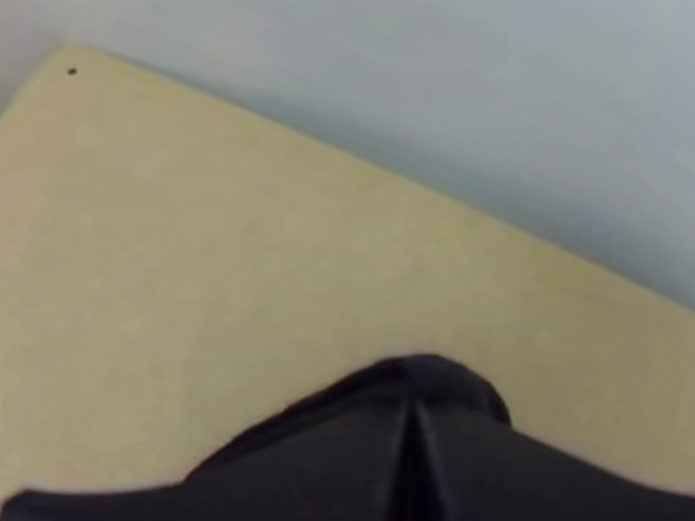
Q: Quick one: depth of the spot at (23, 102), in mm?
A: 380 millimetres
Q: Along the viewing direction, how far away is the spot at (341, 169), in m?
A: 0.417 metres
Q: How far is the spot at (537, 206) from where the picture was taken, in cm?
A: 44.2 centimetres
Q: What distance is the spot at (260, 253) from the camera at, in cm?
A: 37.2 centimetres
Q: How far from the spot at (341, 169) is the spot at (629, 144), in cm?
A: 19.9 centimetres
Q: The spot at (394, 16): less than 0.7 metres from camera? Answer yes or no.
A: yes
